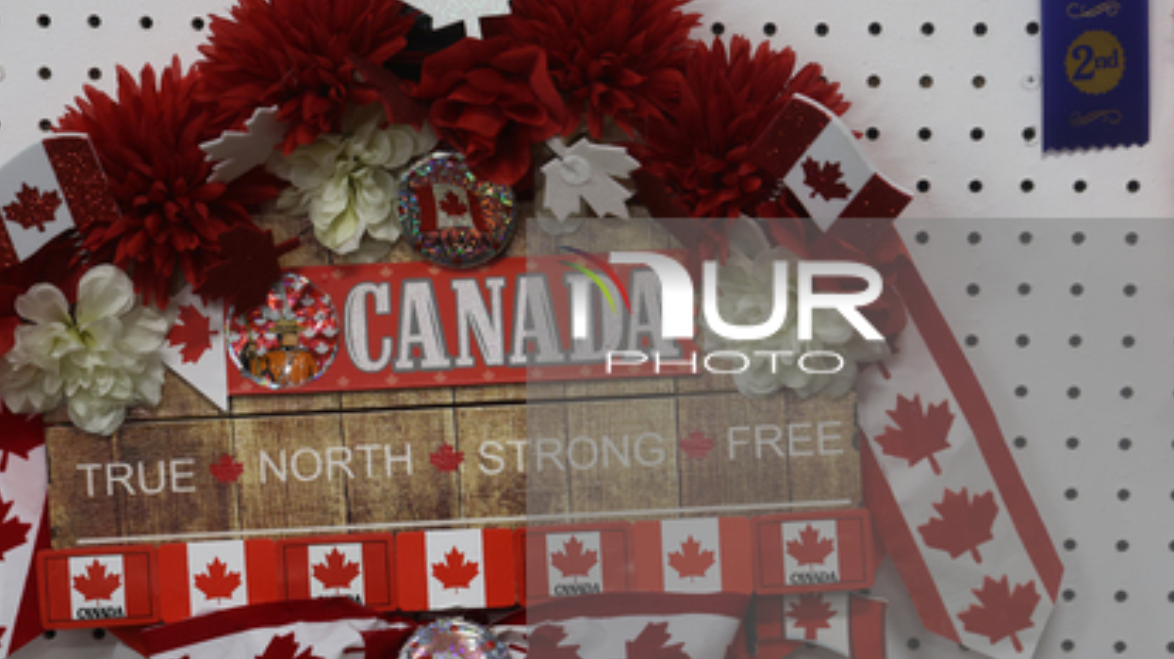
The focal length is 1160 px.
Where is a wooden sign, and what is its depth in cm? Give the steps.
Location: (448, 453)
Edge pixels: (52, 470), (850, 431)
Apparent size = √((850 - 52)² + (470 - 431)²) = 799 px
Physical size ≈ 38.3 cm
Distance from the camera = focal length · physical size / apparent size = 1160 · 38.3 / 799 = 55.6 cm
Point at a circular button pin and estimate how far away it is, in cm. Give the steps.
Location: (454, 213)
Edge pixels: (403, 176), (504, 247)
Apparent size = √((504 - 403)² + (247 - 176)²) = 123 px
Physical size ≈ 5.8 cm
Distance from the camera = focal length · physical size / apparent size = 1160 · 5.8 / 123 = 54.7 cm
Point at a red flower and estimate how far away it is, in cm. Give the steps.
Location: (159, 179)
Edge pixels: (140, 74), (165, 304)
Apparent size = √((165 - 140)² + (304 - 74)²) = 231 px
Physical size ≈ 10.5 cm
Distance from the camera = focal length · physical size / apparent size = 1160 · 10.5 / 231 = 52.7 cm
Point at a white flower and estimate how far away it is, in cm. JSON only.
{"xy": [86, 352], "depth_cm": 54.0}
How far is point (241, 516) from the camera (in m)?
0.555
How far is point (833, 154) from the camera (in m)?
0.510
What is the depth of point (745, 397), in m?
0.550
